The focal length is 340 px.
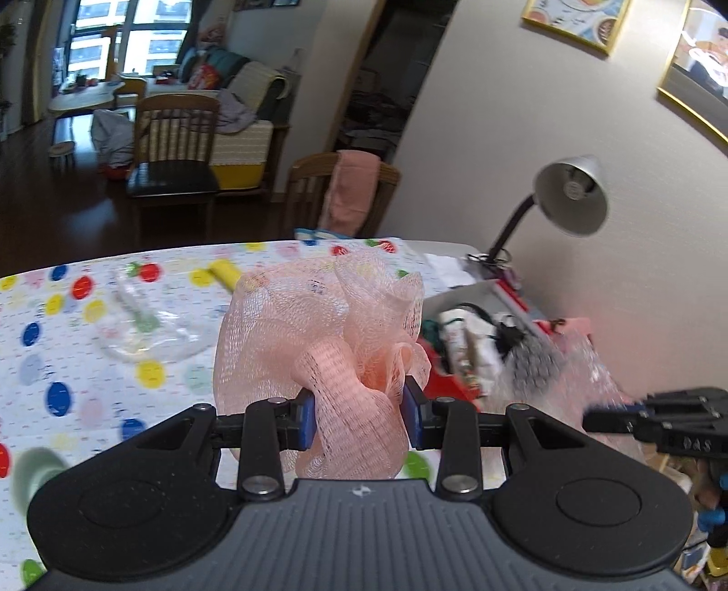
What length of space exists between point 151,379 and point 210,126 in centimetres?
149.0

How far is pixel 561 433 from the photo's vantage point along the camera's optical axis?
7.5cm

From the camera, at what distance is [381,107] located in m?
3.118

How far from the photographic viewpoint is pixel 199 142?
4.720ft

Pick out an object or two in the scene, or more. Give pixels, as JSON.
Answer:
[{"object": "clear plastic bag", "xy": [136, 323]}, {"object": "pink mesh bath pouf", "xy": [318, 328]}]

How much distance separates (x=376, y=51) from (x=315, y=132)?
2430 mm

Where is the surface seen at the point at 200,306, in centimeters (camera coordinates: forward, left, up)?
(47.1, 23.8, -0.7)

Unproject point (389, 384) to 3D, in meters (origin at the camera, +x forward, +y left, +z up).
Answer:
(0.125, -0.011, -0.031)

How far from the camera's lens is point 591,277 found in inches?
27.72

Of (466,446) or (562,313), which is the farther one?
(562,313)

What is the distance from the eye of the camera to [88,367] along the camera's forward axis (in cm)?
33.0

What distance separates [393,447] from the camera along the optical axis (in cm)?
11.9

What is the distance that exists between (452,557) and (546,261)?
91.3 centimetres

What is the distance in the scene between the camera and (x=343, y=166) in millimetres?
1068

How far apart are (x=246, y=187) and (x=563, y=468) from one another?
204.6 centimetres

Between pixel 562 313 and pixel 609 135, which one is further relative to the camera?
pixel 562 313

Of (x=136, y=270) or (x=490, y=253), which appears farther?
(x=490, y=253)

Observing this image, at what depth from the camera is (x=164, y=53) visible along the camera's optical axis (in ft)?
9.236
